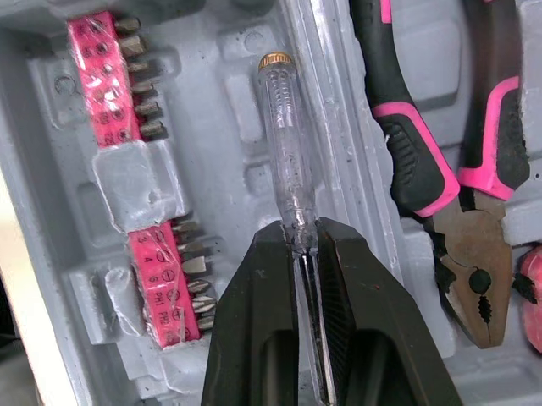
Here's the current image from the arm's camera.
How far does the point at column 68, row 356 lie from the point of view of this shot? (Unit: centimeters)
It's 12.8 cm away.

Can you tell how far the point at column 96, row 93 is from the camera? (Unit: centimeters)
Roughly 11.9 cm from the viewpoint.

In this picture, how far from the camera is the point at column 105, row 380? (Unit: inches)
5.2 in, roughly.

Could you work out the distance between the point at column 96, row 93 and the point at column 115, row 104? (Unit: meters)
About 0.008 m, straight-line.

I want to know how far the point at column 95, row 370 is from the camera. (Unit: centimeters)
I'd say 13.1 cm.

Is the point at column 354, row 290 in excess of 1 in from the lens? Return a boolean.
True

